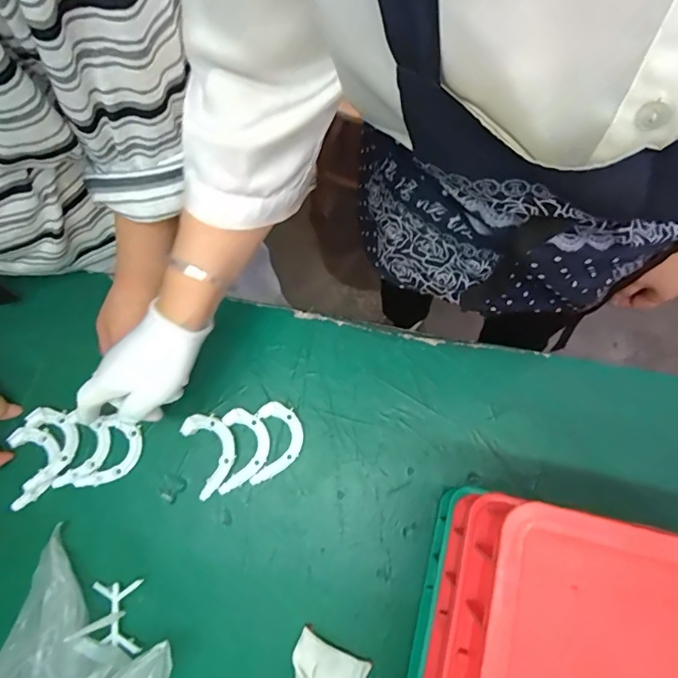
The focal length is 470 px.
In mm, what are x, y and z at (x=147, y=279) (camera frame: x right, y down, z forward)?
(-187, -58, 460)

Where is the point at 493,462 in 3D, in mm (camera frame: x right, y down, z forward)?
(159, 127, 481)

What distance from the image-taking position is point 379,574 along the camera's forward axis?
46.5 cm

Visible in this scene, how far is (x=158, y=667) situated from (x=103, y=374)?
250 millimetres

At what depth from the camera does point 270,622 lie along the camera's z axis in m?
0.459

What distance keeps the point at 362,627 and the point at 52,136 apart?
0.490 meters

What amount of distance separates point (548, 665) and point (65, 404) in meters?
0.534

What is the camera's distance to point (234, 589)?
46.7cm

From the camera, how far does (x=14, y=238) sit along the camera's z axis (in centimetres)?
42.8

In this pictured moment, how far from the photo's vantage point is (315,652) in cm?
43.8

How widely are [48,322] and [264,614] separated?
1.323ft

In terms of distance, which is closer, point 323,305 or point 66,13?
point 66,13

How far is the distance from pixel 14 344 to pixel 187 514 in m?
0.277

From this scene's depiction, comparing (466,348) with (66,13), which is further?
(466,348)

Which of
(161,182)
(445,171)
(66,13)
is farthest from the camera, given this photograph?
(161,182)

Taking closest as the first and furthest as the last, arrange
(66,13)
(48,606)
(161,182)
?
(66,13)
(161,182)
(48,606)

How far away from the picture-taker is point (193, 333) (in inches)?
14.98

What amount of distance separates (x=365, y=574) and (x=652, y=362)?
1241 mm

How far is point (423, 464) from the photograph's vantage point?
1.589 feet

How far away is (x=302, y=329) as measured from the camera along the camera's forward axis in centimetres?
52.9

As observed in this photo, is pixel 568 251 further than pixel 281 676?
No

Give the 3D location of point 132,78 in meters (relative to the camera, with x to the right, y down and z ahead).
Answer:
(-0.132, -0.166, 0.300)

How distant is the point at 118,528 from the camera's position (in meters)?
0.479
